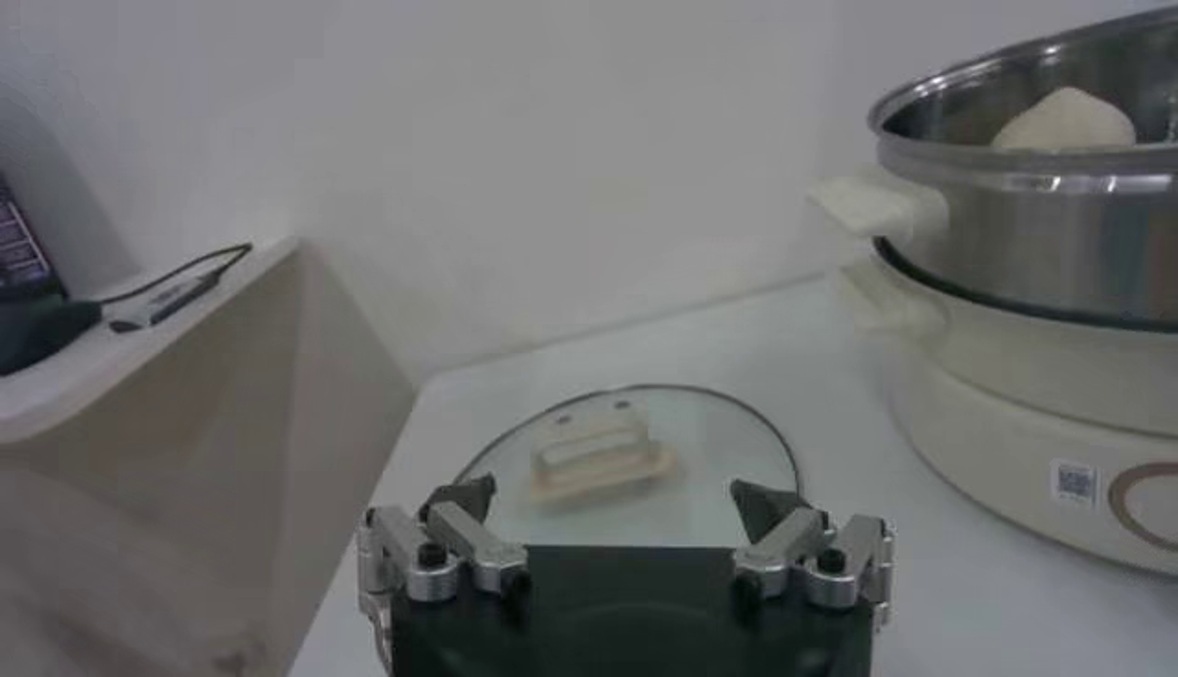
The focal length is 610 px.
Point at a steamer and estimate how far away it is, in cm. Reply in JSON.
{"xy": [1031, 394], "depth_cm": 29.4}
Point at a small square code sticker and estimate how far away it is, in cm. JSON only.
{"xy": [1072, 484], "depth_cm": 29.9}
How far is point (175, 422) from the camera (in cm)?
77.7
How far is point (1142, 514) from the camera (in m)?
0.282
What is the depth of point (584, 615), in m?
0.136
